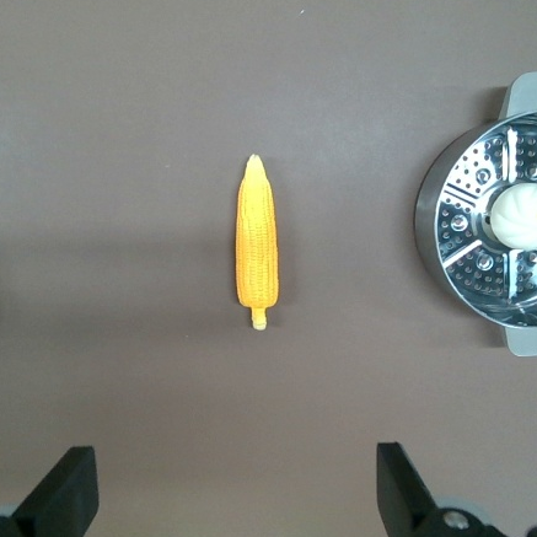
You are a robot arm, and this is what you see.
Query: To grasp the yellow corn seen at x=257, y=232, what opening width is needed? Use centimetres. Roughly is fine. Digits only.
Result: 5
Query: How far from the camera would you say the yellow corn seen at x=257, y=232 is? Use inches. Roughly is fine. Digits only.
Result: 22
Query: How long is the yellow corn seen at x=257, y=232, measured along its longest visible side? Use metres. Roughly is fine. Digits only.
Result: 0.21
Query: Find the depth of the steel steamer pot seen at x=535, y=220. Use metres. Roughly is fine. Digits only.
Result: 0.54
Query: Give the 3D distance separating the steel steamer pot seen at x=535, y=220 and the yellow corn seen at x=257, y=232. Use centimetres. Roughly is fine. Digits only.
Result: 32
